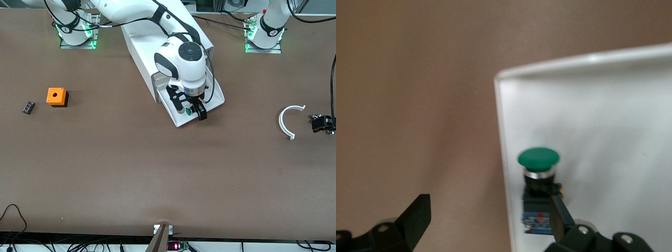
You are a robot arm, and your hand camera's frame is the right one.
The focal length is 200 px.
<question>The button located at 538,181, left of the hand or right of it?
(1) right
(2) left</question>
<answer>1</answer>
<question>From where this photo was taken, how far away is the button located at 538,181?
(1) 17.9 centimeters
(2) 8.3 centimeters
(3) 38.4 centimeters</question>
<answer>1</answer>
